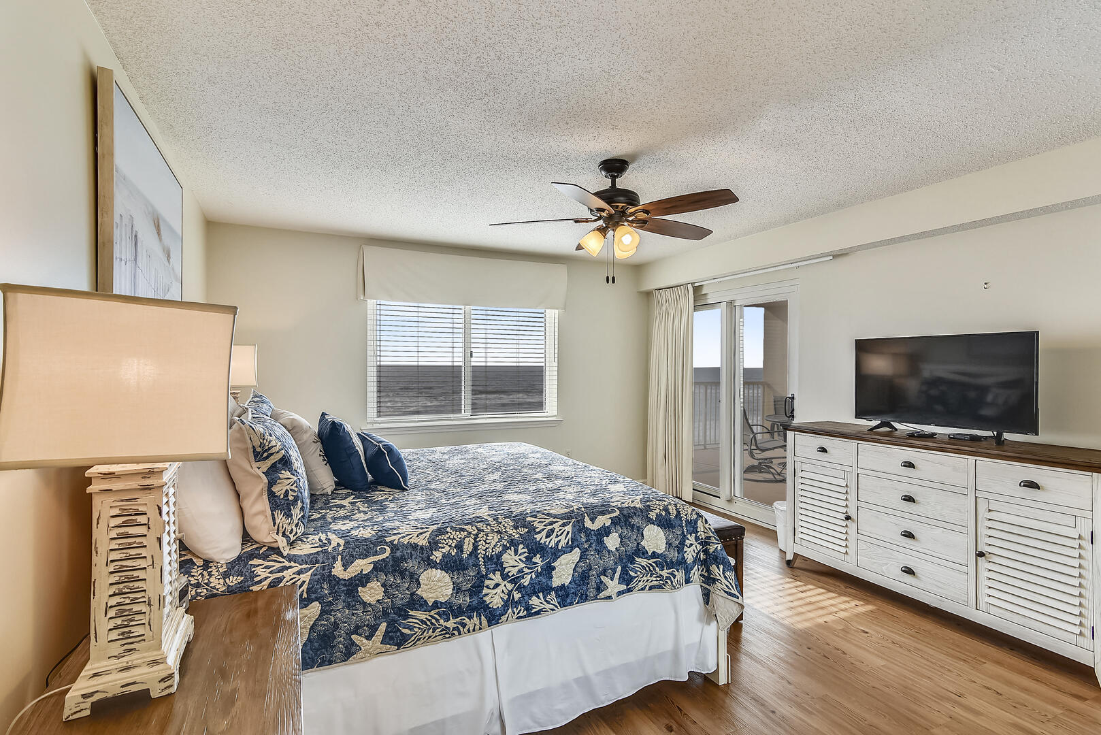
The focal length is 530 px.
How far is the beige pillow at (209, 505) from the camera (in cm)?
172.4
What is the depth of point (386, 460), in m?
2.621
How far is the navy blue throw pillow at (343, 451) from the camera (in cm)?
253.9
